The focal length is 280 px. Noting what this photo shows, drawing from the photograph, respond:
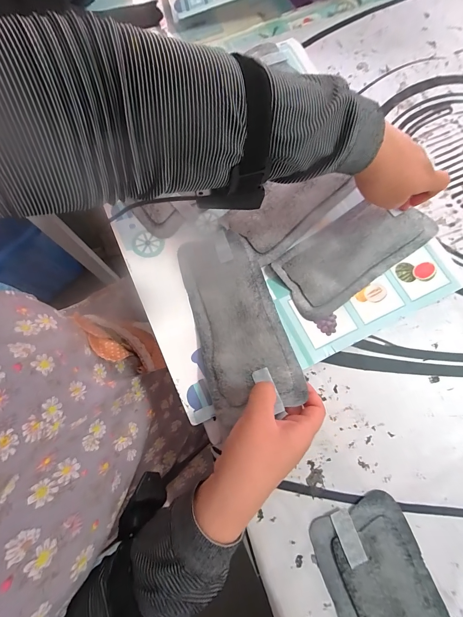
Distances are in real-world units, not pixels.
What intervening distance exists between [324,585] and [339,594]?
0.015 meters

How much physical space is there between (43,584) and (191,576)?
0.103 metres

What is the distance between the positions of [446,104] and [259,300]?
452mm

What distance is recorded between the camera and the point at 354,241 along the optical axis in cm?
36.3

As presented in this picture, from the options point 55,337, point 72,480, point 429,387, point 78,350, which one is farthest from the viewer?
point 429,387

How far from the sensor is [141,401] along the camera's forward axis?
0.352 meters

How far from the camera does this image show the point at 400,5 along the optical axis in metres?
0.497

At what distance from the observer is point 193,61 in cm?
17.7

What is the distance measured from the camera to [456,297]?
35.4 cm

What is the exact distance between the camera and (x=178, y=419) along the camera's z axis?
44.4 centimetres

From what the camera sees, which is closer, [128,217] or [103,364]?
[103,364]

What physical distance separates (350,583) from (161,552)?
0.193 metres

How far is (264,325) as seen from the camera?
1.031ft

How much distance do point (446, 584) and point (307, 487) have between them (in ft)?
0.514

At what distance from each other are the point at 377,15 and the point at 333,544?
80.4 centimetres

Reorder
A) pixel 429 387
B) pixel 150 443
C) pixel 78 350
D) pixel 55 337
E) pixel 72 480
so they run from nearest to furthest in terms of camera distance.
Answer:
pixel 72 480 < pixel 55 337 < pixel 78 350 < pixel 429 387 < pixel 150 443

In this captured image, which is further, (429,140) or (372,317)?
(429,140)

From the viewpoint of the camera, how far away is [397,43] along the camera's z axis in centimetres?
46.7

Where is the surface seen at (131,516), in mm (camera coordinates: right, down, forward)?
(-99, 205, 272)

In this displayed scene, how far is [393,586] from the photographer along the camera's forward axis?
0.271 m

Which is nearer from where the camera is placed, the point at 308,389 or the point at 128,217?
the point at 308,389

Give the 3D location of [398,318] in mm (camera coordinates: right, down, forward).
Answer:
(209, 13, 345)

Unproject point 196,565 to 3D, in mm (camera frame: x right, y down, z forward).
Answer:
(-26, 194, 208)
